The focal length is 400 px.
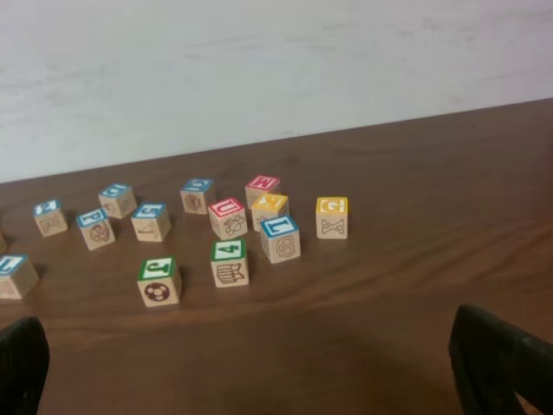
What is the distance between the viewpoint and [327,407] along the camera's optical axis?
25.5 centimetres

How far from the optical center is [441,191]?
18.17 inches

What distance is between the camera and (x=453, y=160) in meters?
0.522

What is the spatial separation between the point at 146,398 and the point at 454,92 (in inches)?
24.08

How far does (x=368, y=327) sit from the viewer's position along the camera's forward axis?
1.003ft

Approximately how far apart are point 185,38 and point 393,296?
424 mm

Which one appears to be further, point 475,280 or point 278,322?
point 475,280

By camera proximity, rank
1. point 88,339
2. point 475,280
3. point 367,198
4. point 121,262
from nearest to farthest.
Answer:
point 88,339, point 475,280, point 121,262, point 367,198

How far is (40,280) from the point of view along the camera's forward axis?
0.379m

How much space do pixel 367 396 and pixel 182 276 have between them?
0.630 feet

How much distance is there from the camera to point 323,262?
372 mm

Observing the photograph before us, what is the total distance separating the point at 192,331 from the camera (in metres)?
0.313

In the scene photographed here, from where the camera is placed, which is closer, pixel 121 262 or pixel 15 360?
pixel 15 360

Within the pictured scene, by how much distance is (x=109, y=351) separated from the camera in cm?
30.1

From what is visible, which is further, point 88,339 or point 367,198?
point 367,198

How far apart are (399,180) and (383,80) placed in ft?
0.662

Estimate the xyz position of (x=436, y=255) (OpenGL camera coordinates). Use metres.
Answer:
(0.142, -0.043, -0.370)

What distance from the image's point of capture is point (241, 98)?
1.920 ft

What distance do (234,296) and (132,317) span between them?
3.48 inches

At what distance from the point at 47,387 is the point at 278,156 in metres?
0.401

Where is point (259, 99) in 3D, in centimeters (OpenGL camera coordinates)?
(-2.6, 16.1, -59.2)

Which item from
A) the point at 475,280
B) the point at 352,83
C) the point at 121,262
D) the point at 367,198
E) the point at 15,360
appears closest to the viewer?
the point at 15,360

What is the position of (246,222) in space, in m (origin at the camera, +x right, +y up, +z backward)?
(-0.032, -0.015, -0.411)
